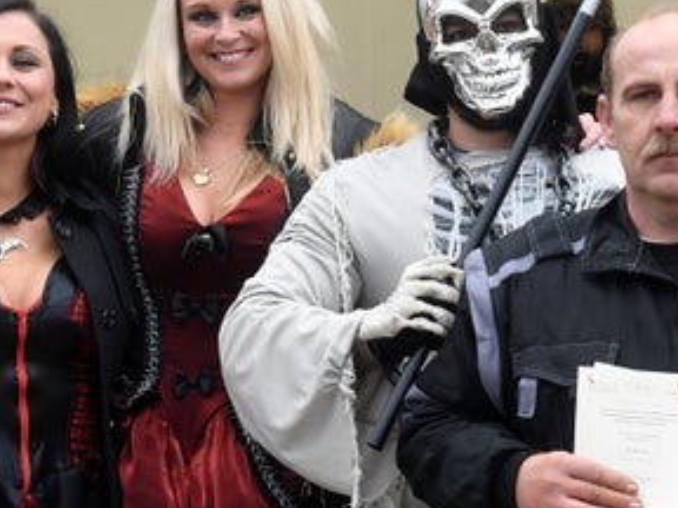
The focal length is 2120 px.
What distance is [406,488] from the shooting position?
3.35 metres

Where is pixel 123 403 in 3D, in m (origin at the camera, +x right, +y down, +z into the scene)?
(-0.37, 0.26, 3.63)

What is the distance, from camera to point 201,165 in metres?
3.80

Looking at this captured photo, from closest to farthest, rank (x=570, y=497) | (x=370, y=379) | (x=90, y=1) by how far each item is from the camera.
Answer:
(x=570, y=497) → (x=370, y=379) → (x=90, y=1)

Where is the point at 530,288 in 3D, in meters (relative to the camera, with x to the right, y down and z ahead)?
(0.26, 0.05, 2.86)

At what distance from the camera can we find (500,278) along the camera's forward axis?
9.51 feet

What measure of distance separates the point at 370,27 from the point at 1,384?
9.24ft

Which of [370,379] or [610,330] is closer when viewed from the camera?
[610,330]

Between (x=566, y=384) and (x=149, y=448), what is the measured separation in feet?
3.45

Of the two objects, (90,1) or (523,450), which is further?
(90,1)

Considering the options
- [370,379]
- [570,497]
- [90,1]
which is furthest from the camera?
[90,1]

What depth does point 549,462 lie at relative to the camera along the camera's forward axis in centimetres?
273

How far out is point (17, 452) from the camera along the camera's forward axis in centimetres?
345

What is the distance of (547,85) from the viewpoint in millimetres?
3118

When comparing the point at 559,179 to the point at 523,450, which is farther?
the point at 559,179

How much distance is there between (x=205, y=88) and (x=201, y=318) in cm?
47

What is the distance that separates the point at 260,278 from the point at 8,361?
0.46 metres

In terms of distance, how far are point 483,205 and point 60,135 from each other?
2.76 ft

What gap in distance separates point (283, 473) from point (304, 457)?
1.34 ft

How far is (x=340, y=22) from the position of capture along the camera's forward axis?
6.03 meters

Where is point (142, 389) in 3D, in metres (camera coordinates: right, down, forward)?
(-0.34, 0.23, 3.64)

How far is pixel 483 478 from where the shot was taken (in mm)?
2788

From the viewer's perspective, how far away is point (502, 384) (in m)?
2.87
